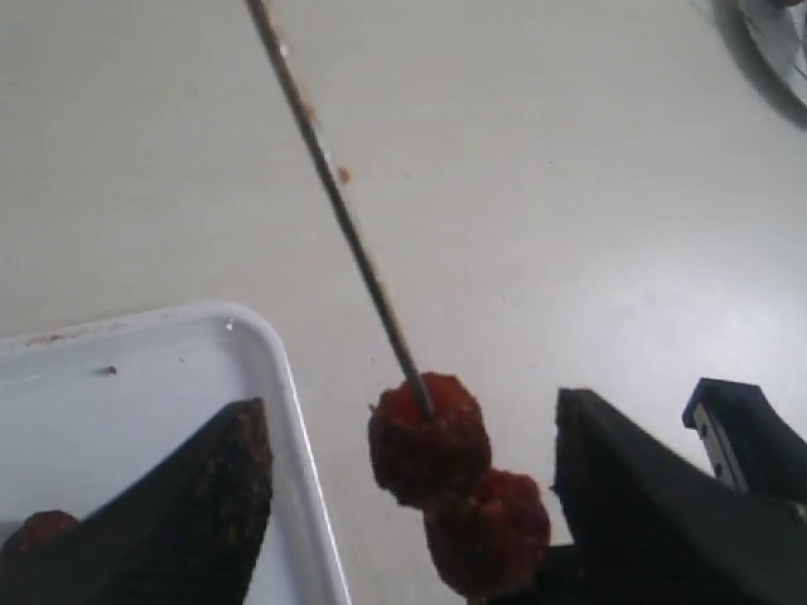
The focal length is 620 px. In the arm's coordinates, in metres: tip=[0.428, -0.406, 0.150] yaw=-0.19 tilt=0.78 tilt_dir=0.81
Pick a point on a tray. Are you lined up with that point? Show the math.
Tray: pixel (98, 397)
Going straight down, the gripper lands at: (409, 439)
Offset right in the picture ≈ -0.046 m
Offset up in the picture ≈ 0.019 m
Picture right, in the arm's axes = (cos(yaw), sin(yaw)) = (cos(-0.19), sin(-0.19)) = (0.982, -0.189)
Picture up, in the arm's axes = (-sin(yaw), cos(yaw)) = (0.189, 0.982)
Move = offset right · picture right + offset up · picture up = -0.046 · (0.982, -0.189) + 0.019 · (0.189, 0.982) = (-0.042, 0.027) m
Target = tip + move = (0.428, -0.406) + (-0.042, 0.027) = (0.386, -0.379) m
Length of the move = √((-0.042)² + 0.027²) = 0.050 m
Lined up (within 0.02 m)? 0.050 ≥ 0.02, so no
